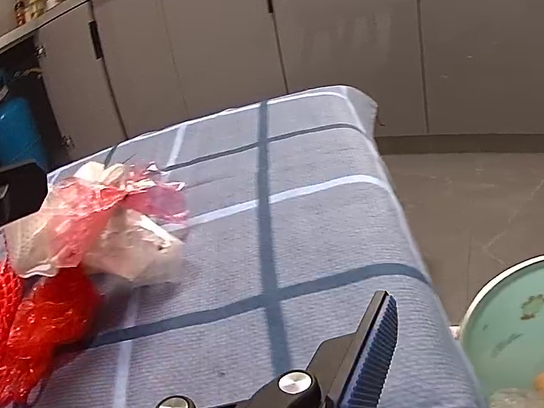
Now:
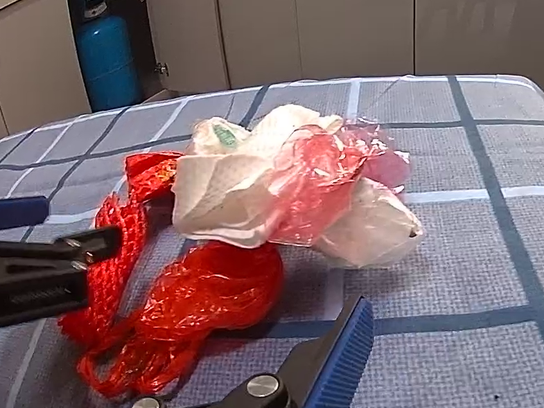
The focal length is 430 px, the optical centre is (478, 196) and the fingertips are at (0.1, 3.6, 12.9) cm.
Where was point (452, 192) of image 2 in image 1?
[230, 207]
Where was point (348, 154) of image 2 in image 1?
[109, 193]
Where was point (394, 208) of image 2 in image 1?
[145, 229]
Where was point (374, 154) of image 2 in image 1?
[137, 189]
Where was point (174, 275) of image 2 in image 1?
[25, 308]
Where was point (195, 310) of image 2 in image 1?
[37, 331]
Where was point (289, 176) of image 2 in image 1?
[66, 218]
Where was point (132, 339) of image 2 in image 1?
[10, 363]
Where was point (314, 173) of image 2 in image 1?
[76, 212]
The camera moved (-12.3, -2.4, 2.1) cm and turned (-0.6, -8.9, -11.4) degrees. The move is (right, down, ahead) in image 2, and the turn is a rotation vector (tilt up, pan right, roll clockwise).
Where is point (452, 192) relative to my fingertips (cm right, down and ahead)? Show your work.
Same point in image 1: (230, 207)
Lens distortion: too large to triangulate
Depth ≈ 29.3 cm
Right of the camera = (x - centre x) · depth / focal length = (452 - 478) · 29.3 / 430 = -1.8 cm
Down from the camera = (y - centre y) · depth / focal length = (192 - 196) · 29.3 / 430 = -0.3 cm
From the fingertips = (right, down, depth) - fingertips = (-1.8, -0.3, 29.3) - (0.1, 3.6, 12.9) = (-1.9, -3.9, 16.4) cm
If I closed now, would that point be between the fingertips? no
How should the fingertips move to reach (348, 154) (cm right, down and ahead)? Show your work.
Same point in image 1: (109, 193)
Lens distortion: too large to triangulate
Depth ≈ 19.1 cm
Right of the camera ≈ -6.0 cm
Down from the camera ≈ -1.9 cm
From the fingertips = (right, down, depth) - fingertips = (-6.0, -1.9, 19.1) - (0.1, 3.6, 12.9) = (-6.1, -5.5, 6.2) cm
If I closed now, would that point be between the fingertips? no
